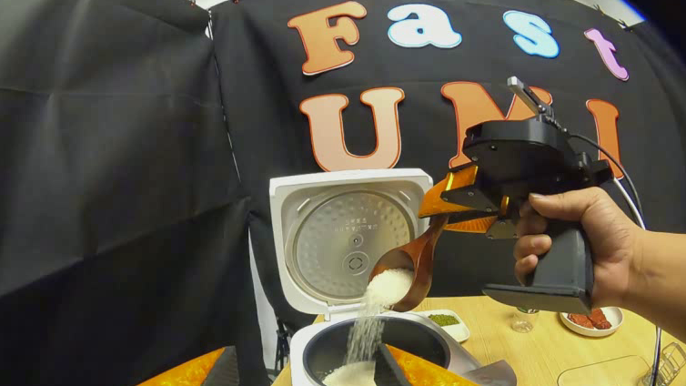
Which object has the greater depth, the spot at pixel (x=521, y=252) or the spot at pixel (x=196, y=263)? -> spot at pixel (x=196, y=263)
What's the 3D distance the spot at pixel (x=419, y=115) to the spot at pixel (x=319, y=170)? Answer in metres. Just the number. -> 0.39
Say whether the spot at pixel (x=319, y=170) is located less than 1.9 meters from the camera that shot this. (yes/no) -> Yes.
